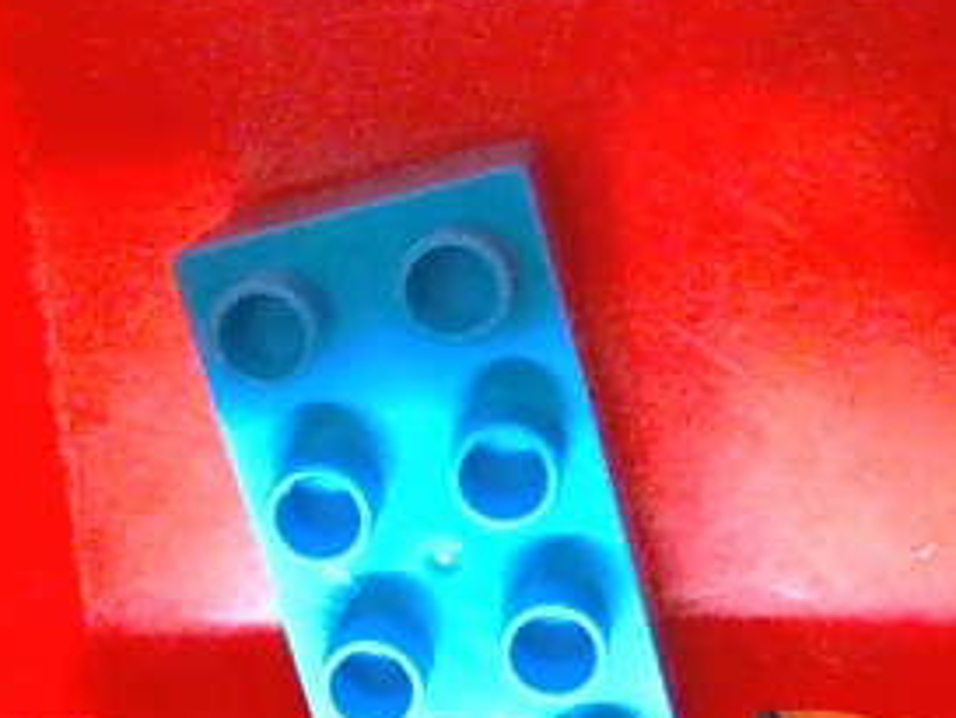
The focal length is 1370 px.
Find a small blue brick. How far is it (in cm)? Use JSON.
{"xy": [386, 348], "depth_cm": 11.6}
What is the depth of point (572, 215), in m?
0.128
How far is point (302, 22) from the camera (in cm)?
12.9
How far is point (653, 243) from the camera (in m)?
0.128
